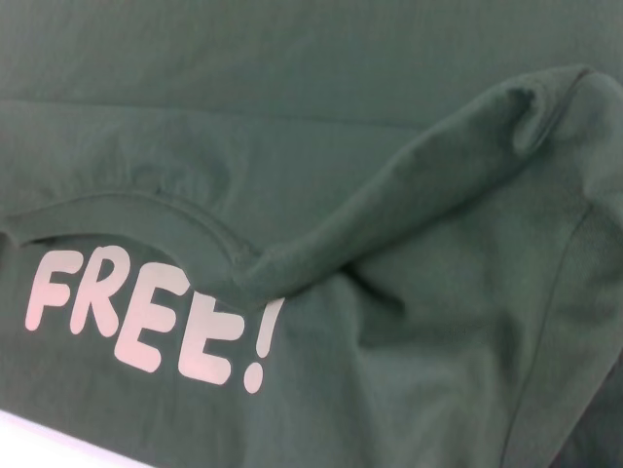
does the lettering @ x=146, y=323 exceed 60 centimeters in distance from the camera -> No
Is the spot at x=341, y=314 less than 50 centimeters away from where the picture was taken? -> Yes
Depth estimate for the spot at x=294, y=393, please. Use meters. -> About 0.257 meters
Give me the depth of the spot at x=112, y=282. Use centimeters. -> About 32.4 centimeters
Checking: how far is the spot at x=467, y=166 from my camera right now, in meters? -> About 0.244 meters
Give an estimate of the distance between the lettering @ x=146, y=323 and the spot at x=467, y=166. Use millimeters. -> About 178 millimeters
